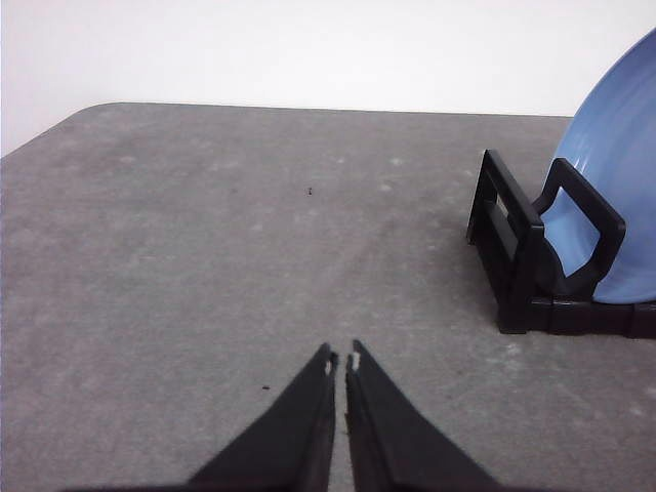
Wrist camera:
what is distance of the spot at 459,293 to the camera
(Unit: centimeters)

33.8 centimeters

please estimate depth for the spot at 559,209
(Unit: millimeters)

372 millimeters

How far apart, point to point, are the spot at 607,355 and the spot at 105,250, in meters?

0.367 meters

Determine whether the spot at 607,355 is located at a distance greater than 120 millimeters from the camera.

yes

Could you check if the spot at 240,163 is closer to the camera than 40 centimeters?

no

